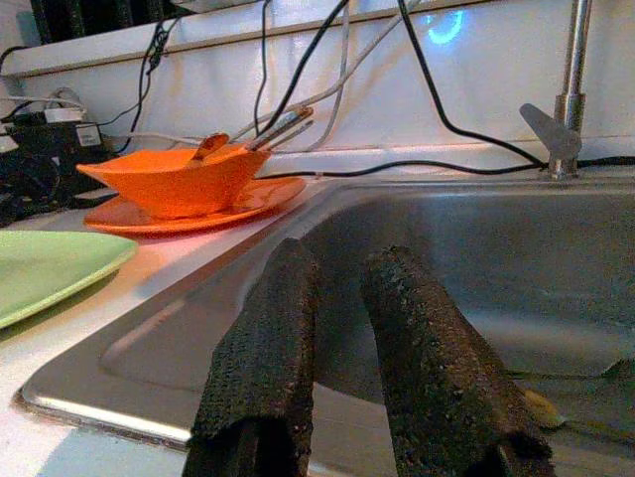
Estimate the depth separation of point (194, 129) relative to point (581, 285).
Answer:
~20.8 cm.
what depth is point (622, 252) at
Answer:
~40.6 cm.
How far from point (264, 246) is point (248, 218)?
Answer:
~9.2 cm.
